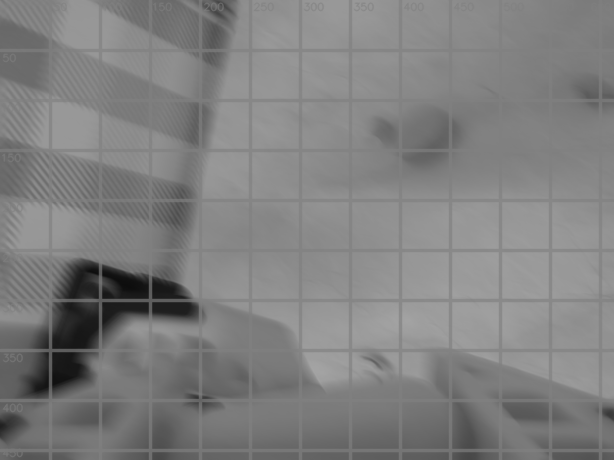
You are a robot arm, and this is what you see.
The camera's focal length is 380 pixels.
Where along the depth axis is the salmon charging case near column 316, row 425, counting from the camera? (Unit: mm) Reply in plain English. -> 66 mm, roughly.
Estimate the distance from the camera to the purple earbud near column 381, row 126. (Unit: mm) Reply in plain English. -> The camera is 412 mm from the purple earbud near column 381, row 126.
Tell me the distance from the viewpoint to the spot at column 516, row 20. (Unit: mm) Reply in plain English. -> I'd say 338 mm.
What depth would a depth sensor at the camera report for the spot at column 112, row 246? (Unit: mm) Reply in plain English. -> 695 mm, roughly.
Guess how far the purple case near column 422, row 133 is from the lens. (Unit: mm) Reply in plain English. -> Roughly 359 mm from the viewpoint.
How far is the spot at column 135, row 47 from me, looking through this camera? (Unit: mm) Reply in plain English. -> Looks like 688 mm.
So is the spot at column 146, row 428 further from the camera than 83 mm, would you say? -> no
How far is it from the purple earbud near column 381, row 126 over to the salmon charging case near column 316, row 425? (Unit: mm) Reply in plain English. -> Roughly 385 mm in a straight line.
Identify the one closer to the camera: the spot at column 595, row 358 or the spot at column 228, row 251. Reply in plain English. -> The spot at column 595, row 358, I think.
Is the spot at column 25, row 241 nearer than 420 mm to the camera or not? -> no
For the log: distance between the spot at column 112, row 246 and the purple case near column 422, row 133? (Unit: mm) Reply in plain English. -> Approximately 587 mm.
